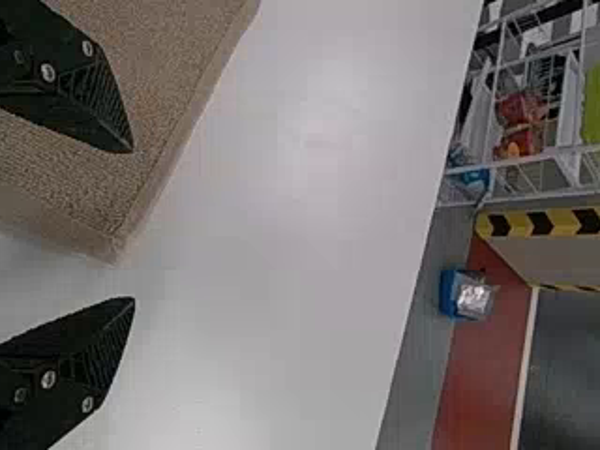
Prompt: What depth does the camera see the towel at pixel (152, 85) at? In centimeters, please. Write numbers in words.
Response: twenty-four centimetres

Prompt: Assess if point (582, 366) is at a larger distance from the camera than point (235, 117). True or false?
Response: true

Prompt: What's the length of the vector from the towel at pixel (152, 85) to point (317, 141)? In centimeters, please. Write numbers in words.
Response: fourteen centimetres

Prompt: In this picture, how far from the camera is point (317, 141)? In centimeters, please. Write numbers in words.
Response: thirty-three centimetres

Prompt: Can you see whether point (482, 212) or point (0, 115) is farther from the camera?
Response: point (482, 212)

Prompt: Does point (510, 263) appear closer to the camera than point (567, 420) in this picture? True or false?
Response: true

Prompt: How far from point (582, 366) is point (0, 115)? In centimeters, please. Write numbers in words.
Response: four hundred two centimetres

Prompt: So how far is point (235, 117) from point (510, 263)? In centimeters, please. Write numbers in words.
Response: two hundred forty-eight centimetres

